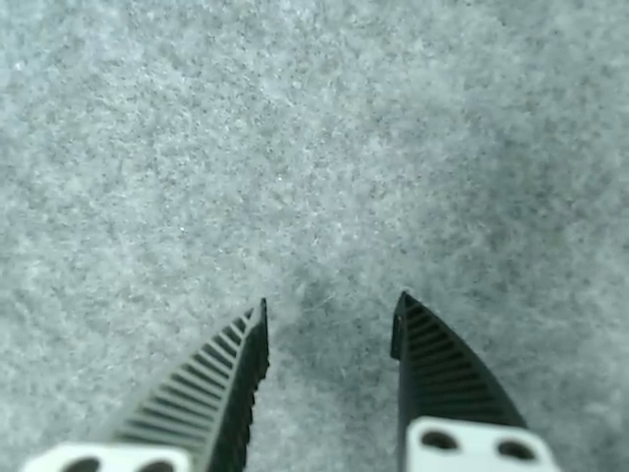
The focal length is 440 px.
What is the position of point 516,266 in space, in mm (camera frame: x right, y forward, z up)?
(64, 139, -9)

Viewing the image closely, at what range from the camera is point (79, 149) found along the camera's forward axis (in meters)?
0.14

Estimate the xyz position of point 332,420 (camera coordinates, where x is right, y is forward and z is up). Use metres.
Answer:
(0.006, 0.143, -0.058)

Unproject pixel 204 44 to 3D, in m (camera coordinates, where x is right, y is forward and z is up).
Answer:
(-0.033, 0.135, 0.059)

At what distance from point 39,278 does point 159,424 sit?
3.54 inches

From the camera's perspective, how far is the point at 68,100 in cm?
14.0

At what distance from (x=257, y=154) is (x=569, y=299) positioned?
10.6 centimetres

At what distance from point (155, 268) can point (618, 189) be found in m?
0.14

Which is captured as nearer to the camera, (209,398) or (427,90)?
(209,398)

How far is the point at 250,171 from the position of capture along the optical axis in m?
0.14

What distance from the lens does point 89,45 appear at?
0.14m

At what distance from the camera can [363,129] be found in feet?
0.44

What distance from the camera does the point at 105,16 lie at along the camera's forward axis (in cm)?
13.7

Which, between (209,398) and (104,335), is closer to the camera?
(209,398)

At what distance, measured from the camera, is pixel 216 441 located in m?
0.08

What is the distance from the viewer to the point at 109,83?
13.8cm

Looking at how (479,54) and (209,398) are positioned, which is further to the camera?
(479,54)

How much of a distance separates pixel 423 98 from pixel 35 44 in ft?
0.40

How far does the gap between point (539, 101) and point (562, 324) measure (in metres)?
0.07

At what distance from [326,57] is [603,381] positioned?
0.429 ft

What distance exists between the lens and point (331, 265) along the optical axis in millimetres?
139
